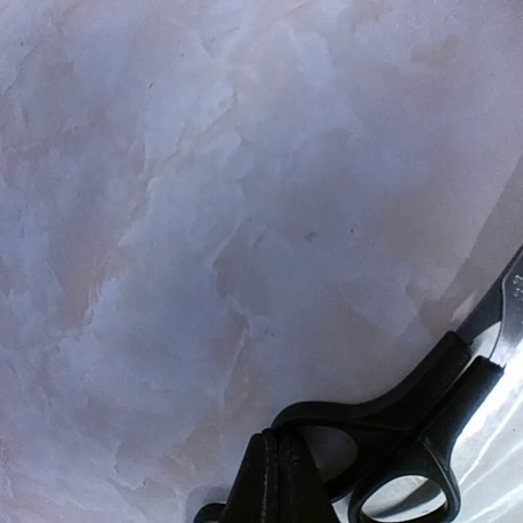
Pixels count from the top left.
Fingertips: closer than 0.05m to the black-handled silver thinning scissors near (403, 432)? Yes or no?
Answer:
yes
